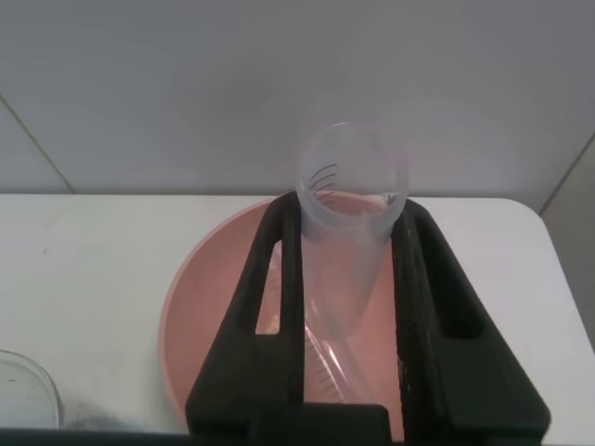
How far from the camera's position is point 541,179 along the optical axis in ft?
1.00

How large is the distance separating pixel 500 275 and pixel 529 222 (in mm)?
60

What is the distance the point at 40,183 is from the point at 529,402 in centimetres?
38.6

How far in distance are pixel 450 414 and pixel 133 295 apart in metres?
0.26

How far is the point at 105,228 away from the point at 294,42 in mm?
207

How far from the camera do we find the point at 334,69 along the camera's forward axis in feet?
0.80

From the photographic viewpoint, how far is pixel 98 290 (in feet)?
0.95

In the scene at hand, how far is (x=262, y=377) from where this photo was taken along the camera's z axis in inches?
2.84

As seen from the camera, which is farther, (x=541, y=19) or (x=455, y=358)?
(x=541, y=19)

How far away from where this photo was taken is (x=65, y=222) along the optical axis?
0.33 meters

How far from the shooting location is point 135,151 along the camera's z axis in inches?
12.16

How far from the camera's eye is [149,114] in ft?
0.92

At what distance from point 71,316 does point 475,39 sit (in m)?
0.31

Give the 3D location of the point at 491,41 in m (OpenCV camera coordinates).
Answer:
(0.109, -0.102, 0.221)

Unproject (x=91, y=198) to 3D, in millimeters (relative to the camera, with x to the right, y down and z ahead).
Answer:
(-173, -20, 344)

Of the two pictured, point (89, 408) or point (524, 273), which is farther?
point (524, 273)

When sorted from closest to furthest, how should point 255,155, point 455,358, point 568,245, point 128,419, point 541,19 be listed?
1. point 455,358
2. point 541,19
3. point 128,419
4. point 255,155
5. point 568,245

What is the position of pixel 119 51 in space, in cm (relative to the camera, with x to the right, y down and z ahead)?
(-10.5, -10.2, 24.2)

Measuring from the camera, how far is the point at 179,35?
23.1 centimetres

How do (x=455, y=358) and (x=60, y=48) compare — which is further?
(x=60, y=48)

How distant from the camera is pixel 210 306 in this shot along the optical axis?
218mm

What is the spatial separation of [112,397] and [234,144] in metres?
0.18

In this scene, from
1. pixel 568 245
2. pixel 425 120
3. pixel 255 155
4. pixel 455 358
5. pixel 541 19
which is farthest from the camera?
pixel 568 245
